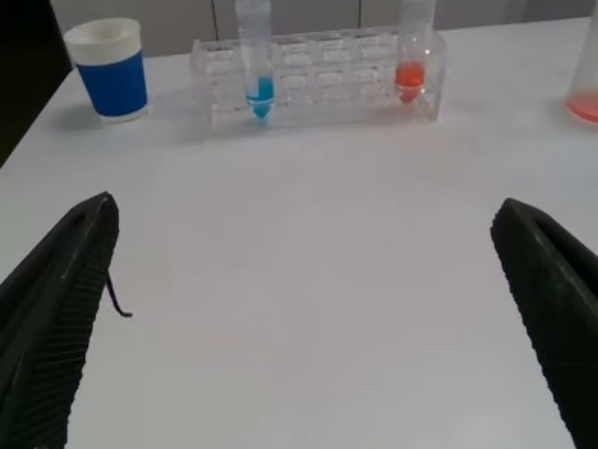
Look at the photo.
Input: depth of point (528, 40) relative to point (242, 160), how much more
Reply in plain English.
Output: It's 19.0 cm farther away.
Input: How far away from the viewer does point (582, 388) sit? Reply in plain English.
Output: Roughly 8.8 cm.
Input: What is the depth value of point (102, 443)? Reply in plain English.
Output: I'd say 25.4 cm.
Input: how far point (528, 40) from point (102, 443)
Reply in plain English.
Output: It comes to 66.0 cm.
